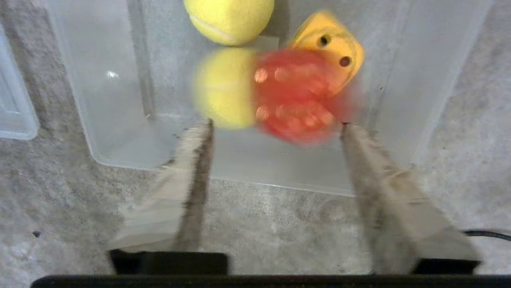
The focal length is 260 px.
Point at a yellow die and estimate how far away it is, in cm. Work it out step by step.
Position in the image: (321, 35)
Edge pixels: (302, 24), (355, 73)
Span in pixels = √((355 - 302)² + (73 - 24)²) = 72 px
Real span ≈ 5.3 cm
Distance from the camera = focal length × real span / span in pixels = 260 × 5.3 / 72 = 19.1 cm
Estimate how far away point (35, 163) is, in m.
0.340
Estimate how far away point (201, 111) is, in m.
0.268
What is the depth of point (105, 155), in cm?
22.2
